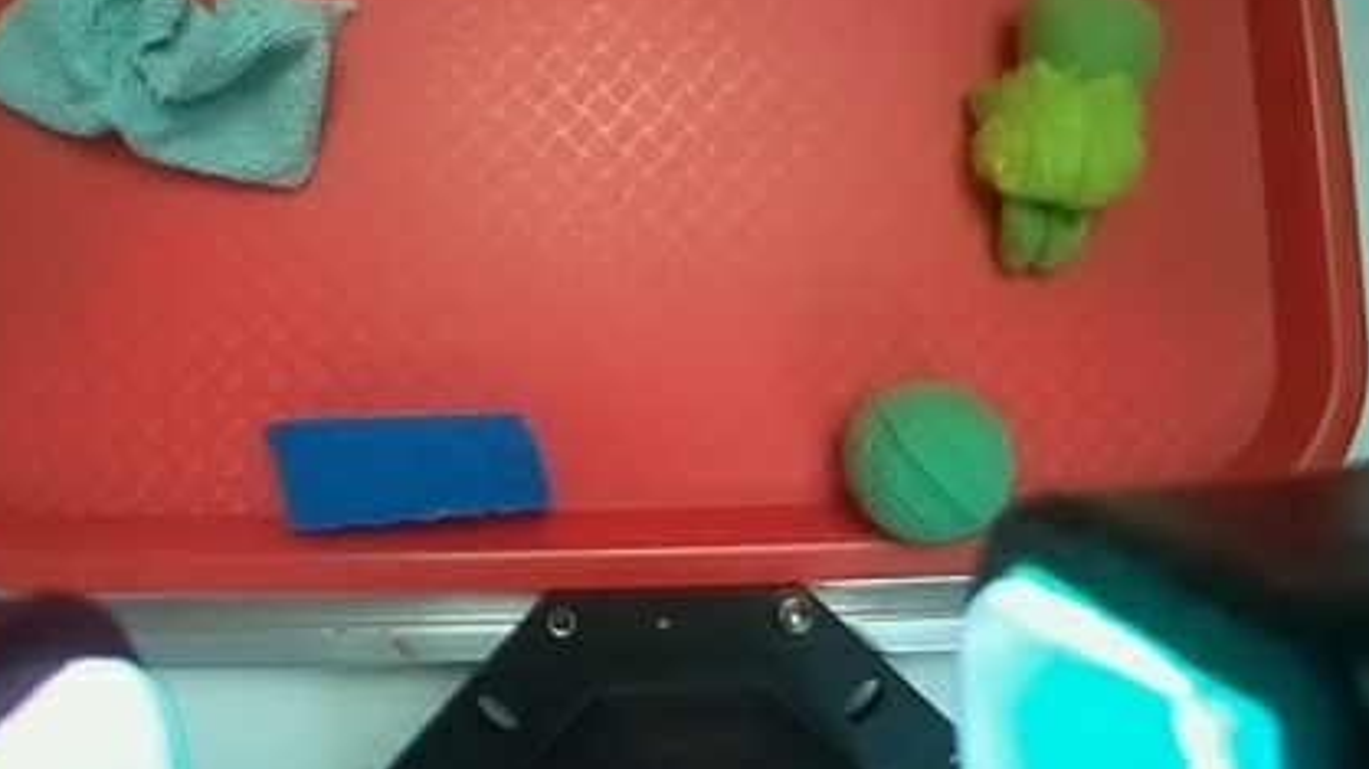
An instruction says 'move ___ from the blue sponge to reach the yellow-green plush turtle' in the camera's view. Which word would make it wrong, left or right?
left
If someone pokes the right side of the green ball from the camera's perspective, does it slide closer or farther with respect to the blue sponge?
closer
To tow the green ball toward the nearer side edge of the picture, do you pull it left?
no
